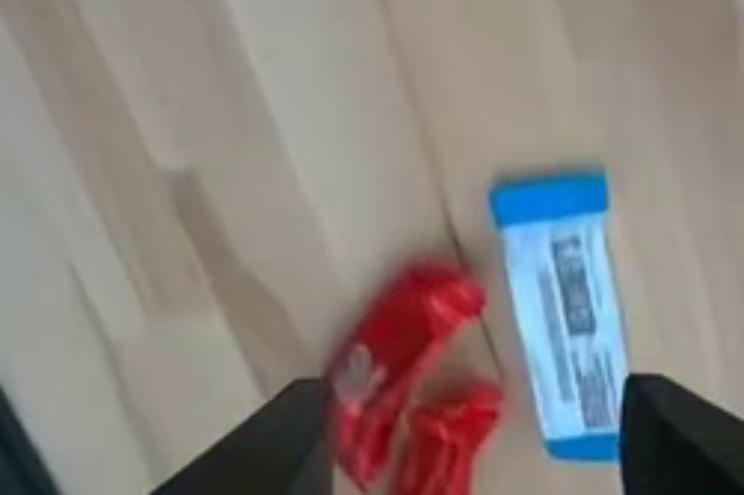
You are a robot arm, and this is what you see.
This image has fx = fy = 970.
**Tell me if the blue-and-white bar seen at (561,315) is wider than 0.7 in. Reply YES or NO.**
YES.

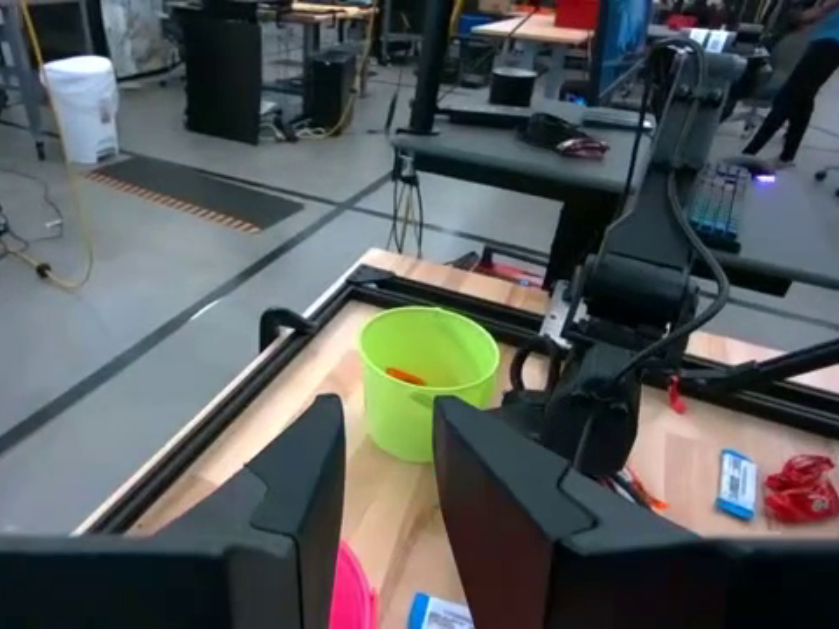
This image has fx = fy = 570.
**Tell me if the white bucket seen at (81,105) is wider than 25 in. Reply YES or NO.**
NO.

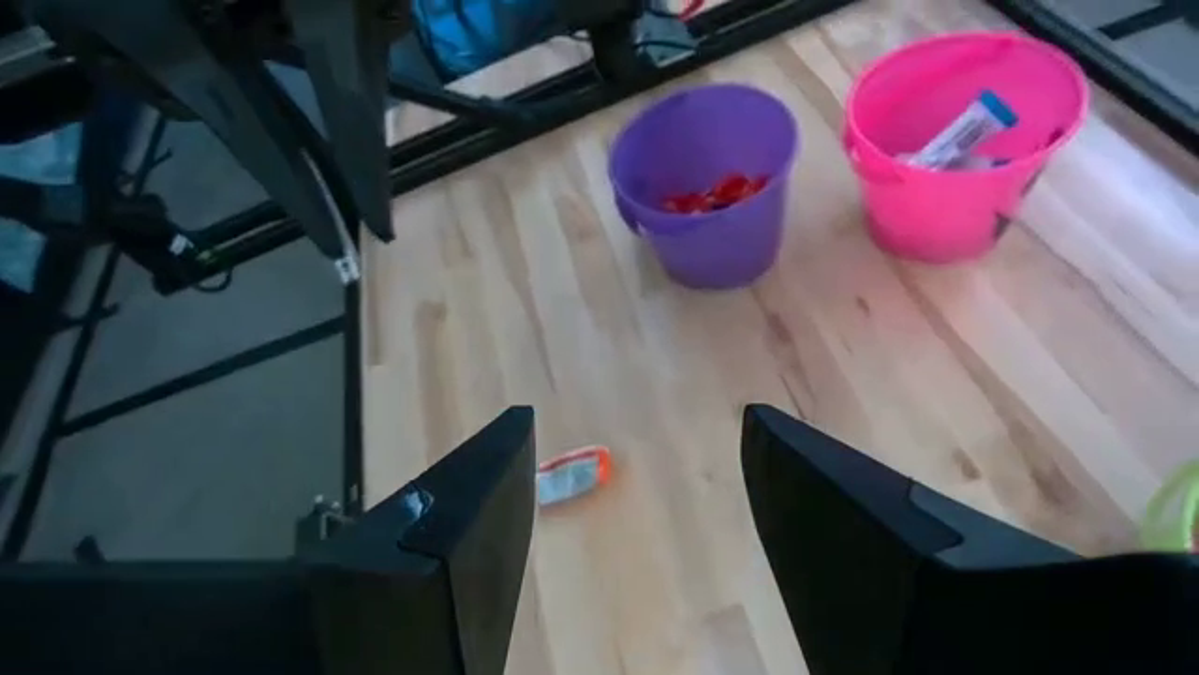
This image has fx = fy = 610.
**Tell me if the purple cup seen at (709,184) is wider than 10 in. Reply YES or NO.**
NO.

